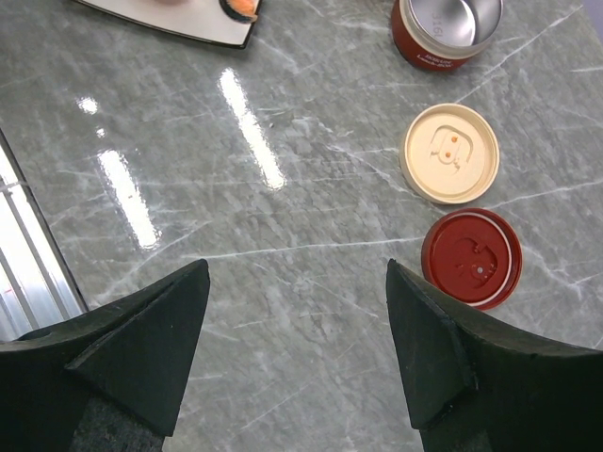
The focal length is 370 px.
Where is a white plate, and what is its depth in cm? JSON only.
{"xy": [198, 19], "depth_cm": 39.7}
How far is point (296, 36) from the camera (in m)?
0.427
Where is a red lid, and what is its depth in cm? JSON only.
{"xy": [472, 249], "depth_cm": 43.4}
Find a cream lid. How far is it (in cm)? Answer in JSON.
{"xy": [448, 151], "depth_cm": 43.8}
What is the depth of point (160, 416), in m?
0.103
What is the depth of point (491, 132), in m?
0.433
